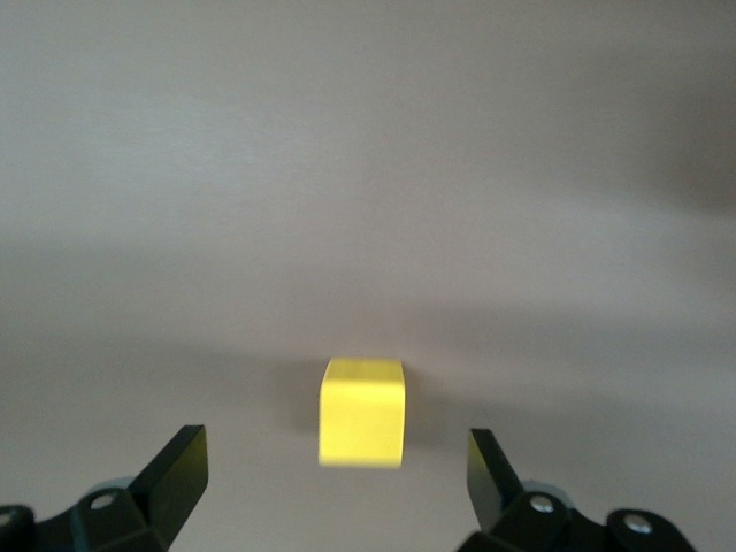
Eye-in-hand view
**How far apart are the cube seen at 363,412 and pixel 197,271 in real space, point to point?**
14.7 cm

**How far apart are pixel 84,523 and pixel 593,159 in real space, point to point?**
30.5 cm

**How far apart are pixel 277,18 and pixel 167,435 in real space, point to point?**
29.2 cm

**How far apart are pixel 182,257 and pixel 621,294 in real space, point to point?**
29.3 cm

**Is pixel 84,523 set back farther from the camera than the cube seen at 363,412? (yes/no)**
No

